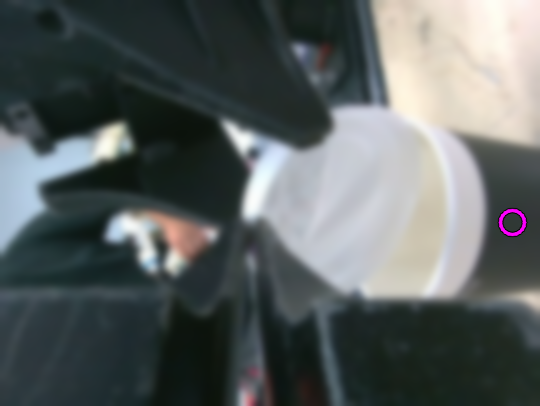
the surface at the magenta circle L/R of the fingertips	right
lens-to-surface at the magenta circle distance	15cm
